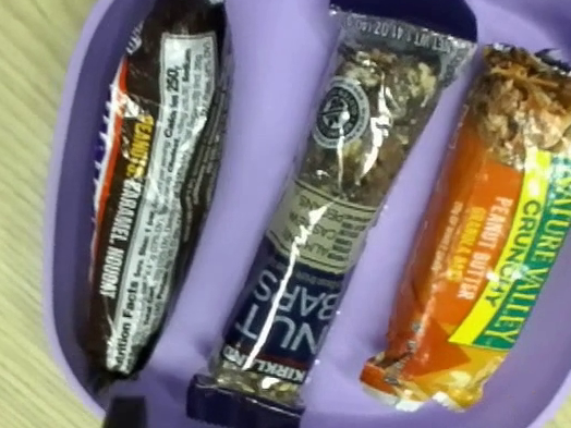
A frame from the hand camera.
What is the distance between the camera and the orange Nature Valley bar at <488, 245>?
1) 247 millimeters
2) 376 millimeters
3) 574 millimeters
1

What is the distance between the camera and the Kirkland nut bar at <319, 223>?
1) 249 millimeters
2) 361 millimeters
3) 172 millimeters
1

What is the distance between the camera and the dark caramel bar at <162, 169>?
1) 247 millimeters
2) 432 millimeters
1

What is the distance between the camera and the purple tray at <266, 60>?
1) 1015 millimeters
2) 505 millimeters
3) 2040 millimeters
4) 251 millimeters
4

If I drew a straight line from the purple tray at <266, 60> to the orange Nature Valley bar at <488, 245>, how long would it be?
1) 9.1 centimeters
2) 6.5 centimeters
1

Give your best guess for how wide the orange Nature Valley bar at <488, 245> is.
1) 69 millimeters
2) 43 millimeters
2

